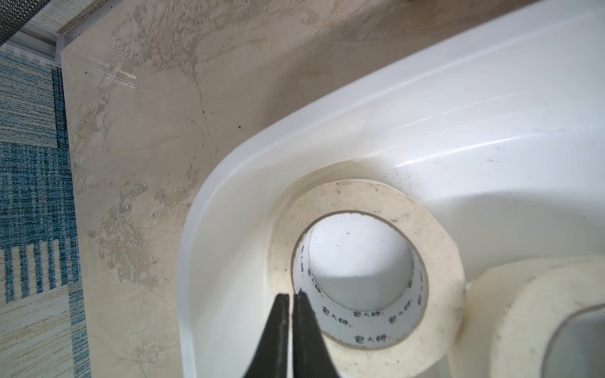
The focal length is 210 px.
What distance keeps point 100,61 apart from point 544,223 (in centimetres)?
46.5

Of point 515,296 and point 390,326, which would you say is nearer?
point 515,296

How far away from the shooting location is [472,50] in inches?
2.48

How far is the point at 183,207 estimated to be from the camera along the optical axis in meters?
0.23

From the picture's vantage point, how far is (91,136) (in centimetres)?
28.8

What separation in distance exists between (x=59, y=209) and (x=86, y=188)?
0.366 ft

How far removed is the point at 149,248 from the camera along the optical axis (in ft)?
0.81

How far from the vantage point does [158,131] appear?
24.0 centimetres

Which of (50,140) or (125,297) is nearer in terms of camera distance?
(125,297)

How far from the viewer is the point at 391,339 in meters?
0.13

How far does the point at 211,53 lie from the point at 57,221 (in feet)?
1.21

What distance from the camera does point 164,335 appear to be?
24.1 cm

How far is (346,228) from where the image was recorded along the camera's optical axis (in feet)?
0.53

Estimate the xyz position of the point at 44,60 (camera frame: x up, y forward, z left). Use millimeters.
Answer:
(184, 336, 398)

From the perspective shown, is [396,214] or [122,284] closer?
[396,214]

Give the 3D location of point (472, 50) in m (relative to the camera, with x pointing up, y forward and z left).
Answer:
(0.037, 0.063, -0.053)

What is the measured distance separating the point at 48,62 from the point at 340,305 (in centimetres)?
53.2
